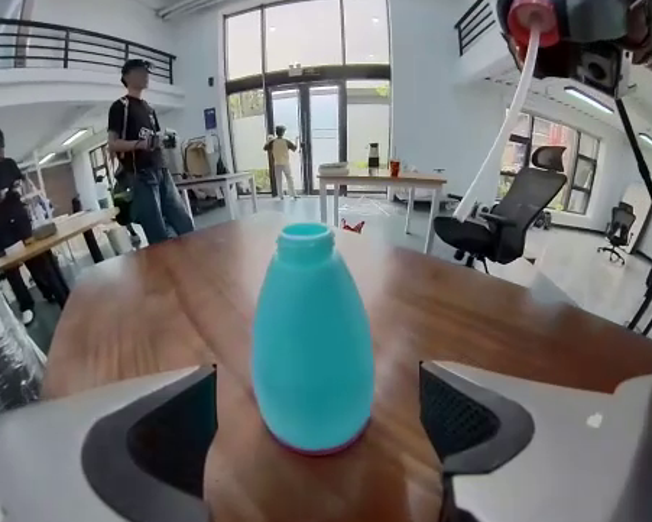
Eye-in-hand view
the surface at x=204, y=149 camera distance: 4.04 metres.
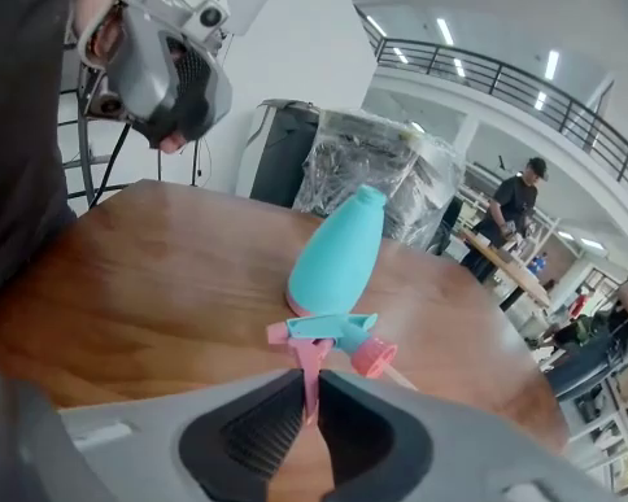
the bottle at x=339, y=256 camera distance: 0.16 metres.
